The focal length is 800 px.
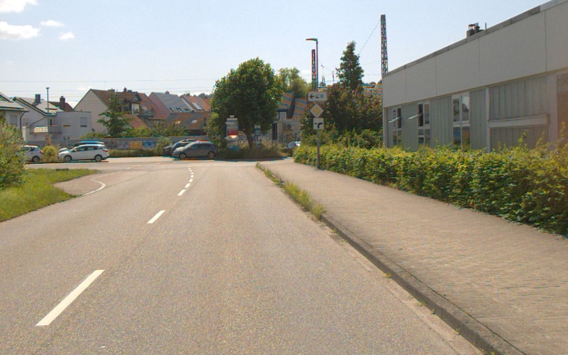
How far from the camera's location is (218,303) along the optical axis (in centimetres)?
781

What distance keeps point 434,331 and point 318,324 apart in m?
0.98

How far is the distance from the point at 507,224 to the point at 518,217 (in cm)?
56

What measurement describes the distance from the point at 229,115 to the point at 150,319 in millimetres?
67946

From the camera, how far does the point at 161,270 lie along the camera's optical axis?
9.85m

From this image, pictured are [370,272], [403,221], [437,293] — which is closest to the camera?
[437,293]

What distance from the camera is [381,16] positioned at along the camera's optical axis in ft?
262

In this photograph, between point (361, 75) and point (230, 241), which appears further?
point (361, 75)

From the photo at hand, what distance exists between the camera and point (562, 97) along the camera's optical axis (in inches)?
723

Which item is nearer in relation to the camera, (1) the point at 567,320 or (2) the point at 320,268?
(1) the point at 567,320

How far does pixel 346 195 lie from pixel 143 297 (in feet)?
44.9

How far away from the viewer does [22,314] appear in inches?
291

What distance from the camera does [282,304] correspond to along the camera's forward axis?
778 cm

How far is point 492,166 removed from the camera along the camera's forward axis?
14928 mm

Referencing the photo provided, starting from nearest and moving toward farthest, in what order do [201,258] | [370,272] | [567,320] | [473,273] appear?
[567,320]
[473,273]
[370,272]
[201,258]

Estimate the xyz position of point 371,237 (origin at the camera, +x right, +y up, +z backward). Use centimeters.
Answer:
(133, -87, -1234)

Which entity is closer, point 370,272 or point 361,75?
point 370,272

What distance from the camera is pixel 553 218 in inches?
483

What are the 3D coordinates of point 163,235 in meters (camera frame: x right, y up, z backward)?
(-2.05, -0.95, -13.60)

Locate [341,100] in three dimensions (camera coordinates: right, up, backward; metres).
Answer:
(3.97, 5.08, -55.45)

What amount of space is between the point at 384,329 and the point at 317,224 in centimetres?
889

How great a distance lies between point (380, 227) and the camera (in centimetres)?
1363

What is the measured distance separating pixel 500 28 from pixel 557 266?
14306 millimetres
